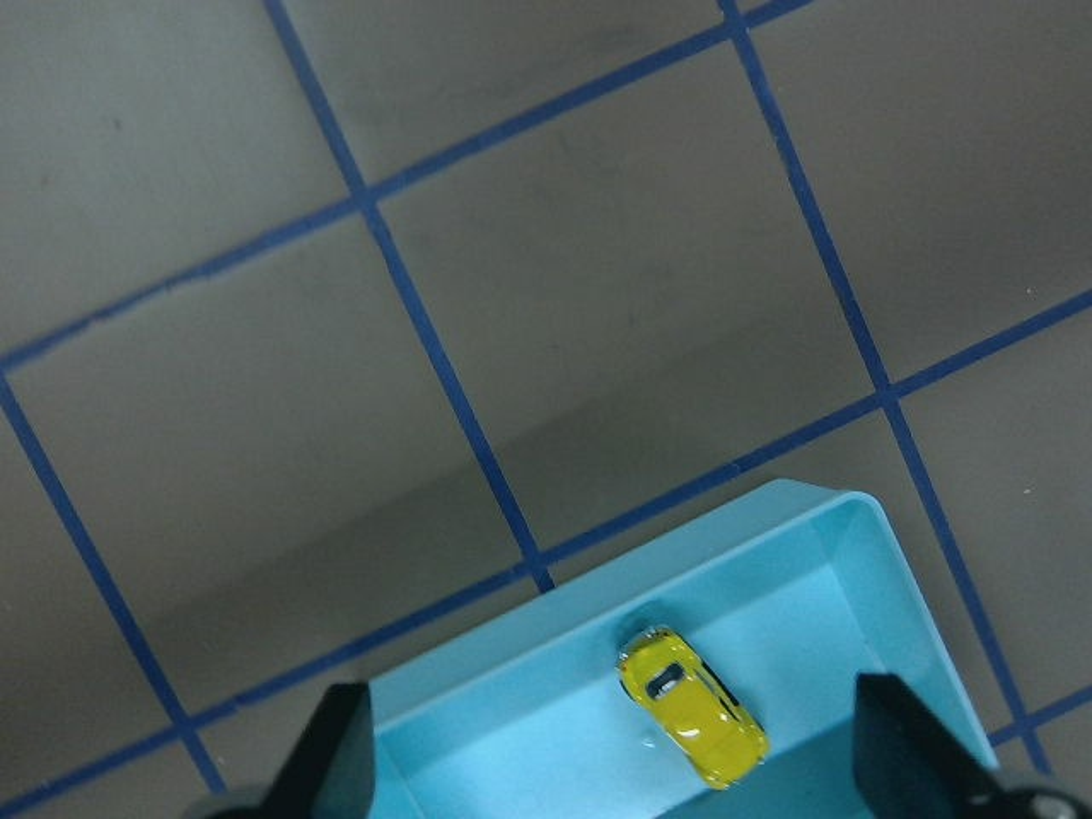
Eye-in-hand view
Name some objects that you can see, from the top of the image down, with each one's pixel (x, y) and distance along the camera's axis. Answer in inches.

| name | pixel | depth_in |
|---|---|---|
| light blue plastic bin | [790, 591] | 19.2 |
| yellow toy car | [659, 669] | 18.0 |

